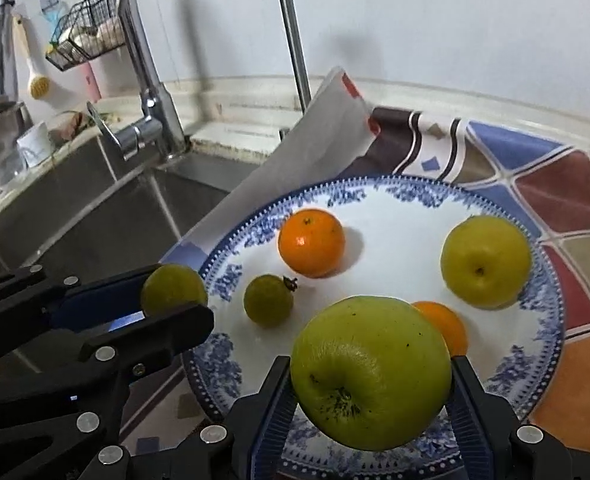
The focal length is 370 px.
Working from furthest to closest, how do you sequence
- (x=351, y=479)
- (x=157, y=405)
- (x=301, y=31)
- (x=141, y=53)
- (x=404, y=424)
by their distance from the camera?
(x=141, y=53) > (x=301, y=31) > (x=157, y=405) > (x=351, y=479) > (x=404, y=424)

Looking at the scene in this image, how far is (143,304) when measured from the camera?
0.148m

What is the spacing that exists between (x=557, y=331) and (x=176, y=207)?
1.206 ft

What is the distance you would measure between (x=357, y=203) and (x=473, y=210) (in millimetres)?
83

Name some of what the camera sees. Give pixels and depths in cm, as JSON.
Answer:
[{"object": "plate", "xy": [513, 367], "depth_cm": 14.0}, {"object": "large green apple", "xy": [371, 372], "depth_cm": 9.1}]

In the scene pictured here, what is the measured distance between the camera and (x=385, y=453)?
0.420 feet

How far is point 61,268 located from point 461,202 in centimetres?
42.0

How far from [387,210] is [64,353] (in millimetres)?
217

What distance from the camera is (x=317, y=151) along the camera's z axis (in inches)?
11.28

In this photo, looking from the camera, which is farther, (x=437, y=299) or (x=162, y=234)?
(x=162, y=234)

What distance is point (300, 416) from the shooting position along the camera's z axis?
0.505 ft

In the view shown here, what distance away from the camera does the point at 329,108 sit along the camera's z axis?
28.2 centimetres

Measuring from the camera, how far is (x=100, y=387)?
0.306ft

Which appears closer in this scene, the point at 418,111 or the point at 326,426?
the point at 326,426

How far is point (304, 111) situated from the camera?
0.894 ft

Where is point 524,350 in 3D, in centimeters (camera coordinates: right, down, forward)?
(10.8, 5.3, 14.4)

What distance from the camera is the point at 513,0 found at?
0.629 feet

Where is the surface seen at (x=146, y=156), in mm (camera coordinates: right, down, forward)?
(-234, -128, 523)
